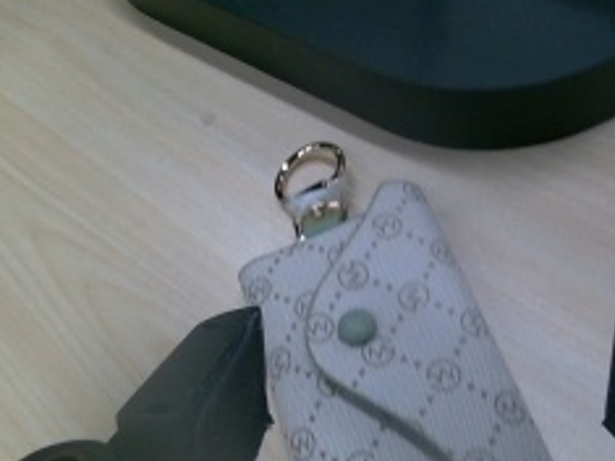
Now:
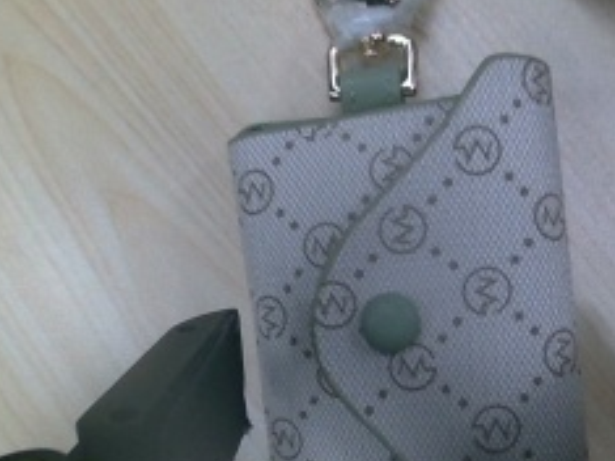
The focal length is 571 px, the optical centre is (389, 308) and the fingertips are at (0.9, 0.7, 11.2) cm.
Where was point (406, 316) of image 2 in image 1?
[366, 320]
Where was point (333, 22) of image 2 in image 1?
[293, 206]
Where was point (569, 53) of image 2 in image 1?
[436, 194]
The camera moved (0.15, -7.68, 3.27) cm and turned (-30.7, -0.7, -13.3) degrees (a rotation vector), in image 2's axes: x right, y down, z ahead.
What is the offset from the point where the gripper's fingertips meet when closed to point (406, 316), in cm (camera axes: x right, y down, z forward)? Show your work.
Same point in image 1: (366, 320)
Lens distortion: small
With the camera's turn undone = (366, 320) rotated by (30.7, 0.7, 13.3) degrees = (408, -18)
Parallax in y = -18 - 316 = -334 px
Pixels from centre = -18 - 308 = -326 px
Depth = (focal length * move down - pixels from centre * move ahead) / parallax = (571 * (-7.68) - (-326) * 3.27) / (-334) = (-4385.28 - (-1066.02)) / (-334) = -3319.26 / (-334) = 9.9 cm
Right of the camera = (x - centre x) * depth / focal length = (406 - 389) * 9.9 / 571 = 0.3 cm
Down from the camera = (y - centre y) * depth / focal length = (316 - 308) * 9.9 / 571 = 0.1 cm
From the fingertips = (right, down, depth) - fingertips = (0.3, 0.1, 9.9) - (0.9, 0.7, 11.2) = (-0.6, -0.6, -1.3) cm
If I closed now, would that point be between the fingertips? yes
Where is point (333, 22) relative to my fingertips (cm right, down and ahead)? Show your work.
Same point in image 1: (293, 206)
Lens distortion: small
With the camera's turn undone = (293, 206) rotated by (30.7, 0.7, 13.3) degrees = (349, -210)
Parallax in y = -210 - 22 = -232 px
Pixels from centre = -210 - 308 = -518 px
Depth = (focal length * move down - pixels from centre * move ahead) / parallax = (571 * (-7.68) - (-518) * 3.27) / (-232) = (-4385.28 - (-1693.86)) / (-232) = -2691.42 / (-232) = 11.6 cm
Right of the camera = (x - centre x) * depth / focal length = (333 - 389) * 11.6 / 571 = -1.1 cm
Down from the camera = (y - centre y) * depth / focal length = (22 - 308) * 11.6 / 571 = -5.8 cm
From the fingertips = (right, down, depth) - fingertips = (-1.1, -5.8, 11.6) - (0.9, 0.7, 11.2) = (-2.0, -6.5, 0.4) cm
If I closed now, would that point be between the fingertips? no
